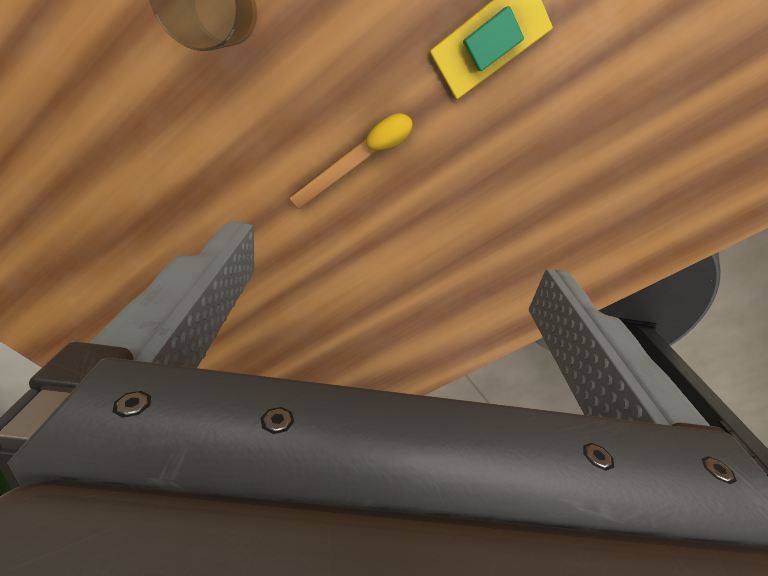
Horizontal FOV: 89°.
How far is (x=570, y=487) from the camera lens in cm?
5.6

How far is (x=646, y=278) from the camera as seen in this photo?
0.50 meters

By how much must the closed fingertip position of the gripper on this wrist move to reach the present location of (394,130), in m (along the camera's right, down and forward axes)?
(0.004, -0.143, 0.221)

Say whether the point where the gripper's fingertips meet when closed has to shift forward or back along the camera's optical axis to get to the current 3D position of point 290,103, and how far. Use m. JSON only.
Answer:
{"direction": "forward", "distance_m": 0.239}

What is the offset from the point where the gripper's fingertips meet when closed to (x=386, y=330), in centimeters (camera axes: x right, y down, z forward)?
(-0.3, 6.6, 38.9)

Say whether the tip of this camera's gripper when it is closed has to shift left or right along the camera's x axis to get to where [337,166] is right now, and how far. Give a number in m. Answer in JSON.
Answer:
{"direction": "left", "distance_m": 0.055}

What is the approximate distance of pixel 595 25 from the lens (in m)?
0.36

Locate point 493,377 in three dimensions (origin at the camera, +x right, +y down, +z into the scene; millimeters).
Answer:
(451, 369, 1614)

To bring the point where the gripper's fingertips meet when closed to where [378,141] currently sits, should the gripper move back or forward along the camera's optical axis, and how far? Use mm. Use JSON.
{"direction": "forward", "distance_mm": 226}

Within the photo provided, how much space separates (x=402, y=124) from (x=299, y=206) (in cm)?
14.3

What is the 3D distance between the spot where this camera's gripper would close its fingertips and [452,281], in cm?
35.7

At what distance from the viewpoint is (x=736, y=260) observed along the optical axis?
1.33 m

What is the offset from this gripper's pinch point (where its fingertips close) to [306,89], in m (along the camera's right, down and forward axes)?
(-0.082, -0.188, 0.233)

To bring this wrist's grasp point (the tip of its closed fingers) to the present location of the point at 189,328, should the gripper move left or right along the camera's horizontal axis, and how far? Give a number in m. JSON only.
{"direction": "left", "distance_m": 0.055}

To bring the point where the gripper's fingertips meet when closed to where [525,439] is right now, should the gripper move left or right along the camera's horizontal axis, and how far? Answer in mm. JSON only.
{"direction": "right", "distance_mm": 17}

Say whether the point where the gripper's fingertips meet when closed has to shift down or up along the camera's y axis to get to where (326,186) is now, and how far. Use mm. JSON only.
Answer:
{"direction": "up", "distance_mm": 102}

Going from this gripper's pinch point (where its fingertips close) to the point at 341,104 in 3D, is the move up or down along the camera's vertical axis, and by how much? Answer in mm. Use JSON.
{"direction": "up", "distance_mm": 177}

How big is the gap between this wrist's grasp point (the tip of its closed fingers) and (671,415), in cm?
9.4
